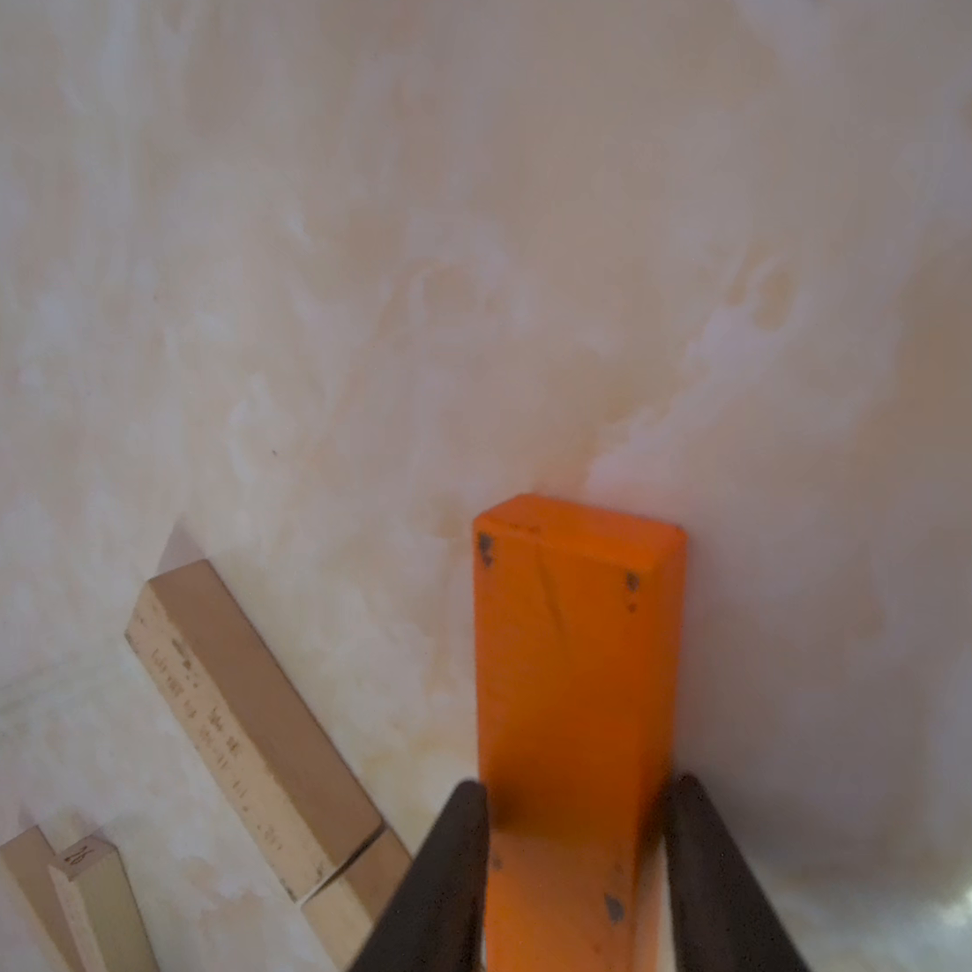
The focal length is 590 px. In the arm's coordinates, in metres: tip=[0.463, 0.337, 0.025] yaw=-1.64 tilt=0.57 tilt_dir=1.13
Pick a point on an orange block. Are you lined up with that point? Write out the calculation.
Orange block: pixel (578, 671)
Spot straight below the gripper: (571, 815)
Gap right in the image ≈ 0.004 m
Gap up in the image ≈ 0.028 m
Image right, in the arm's axes = (cos(yaw), sin(yaw)) = (cos(-1.64), sin(-1.64)) = (-0.069, -0.998)
Image up, in the arm's axes = (-sin(yaw), cos(yaw)) = (0.998, -0.069)
Move = gap right * image right + gap up * image up = 0.004 * (-0.069, -0.998) + 0.028 * (0.998, -0.069) = (0.028, -0.006) m
New position = tip + move = (0.463, 0.337) + (0.028, -0.006) = (0.491, 0.331) m
Length of the move = sqrt(0.028^2 + (-0.006)^2) = 0.029 m
Lined up (within 0.02 m)? 0.029 >= 0.02, so no
